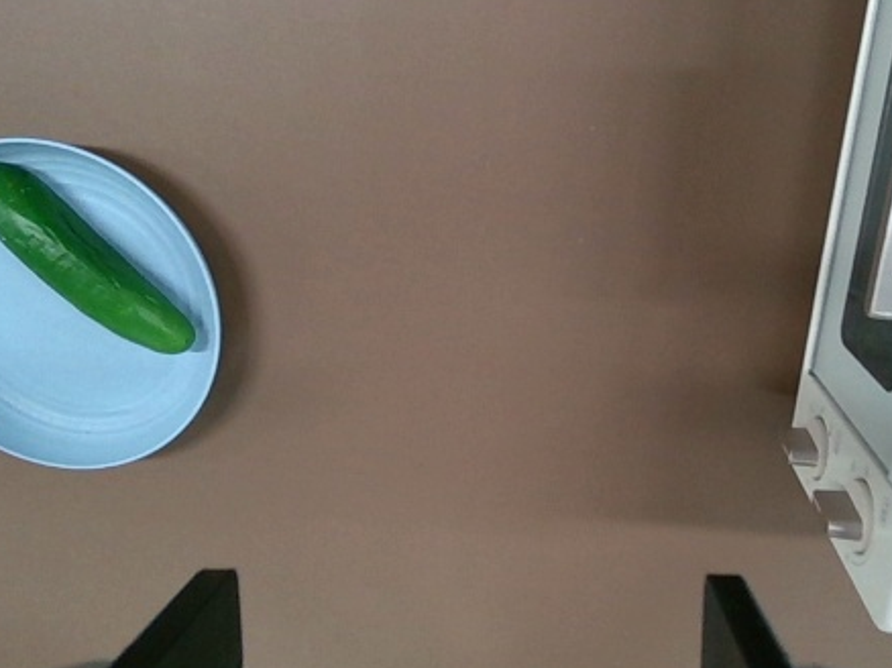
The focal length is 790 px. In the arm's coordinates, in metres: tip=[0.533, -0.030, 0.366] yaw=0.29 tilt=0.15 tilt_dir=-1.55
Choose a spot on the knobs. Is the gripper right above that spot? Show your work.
Knobs: at (842, 518)
Going straight down, the gripper lands at: (545, 232)
Gap right in the image ≈ 0.148 m
Gap up in the image ≈ -0.115 m
Image right, in the arm's axes = (cos(yaw), sin(yaw)) = (cos(0.29), sin(0.29)) = (0.958, 0.286)
Image up, in the arm's axes = (-sin(yaw), cos(yaw)) = (-0.286, 0.958)
Move = gap right × image right + gap up × image up = 0.148 × (0.958, 0.286) + (-0.115) × (-0.286, 0.958) = (0.175, -0.068) m
Target = tip + move = (0.533, -0.030) + (0.175, -0.068) = (0.708, -0.098) m
Length of the move = √(0.175² + (-0.068)²) = 0.188 m
Lined up (within 0.02 m)? 0.188 ≥ 0.02, so no
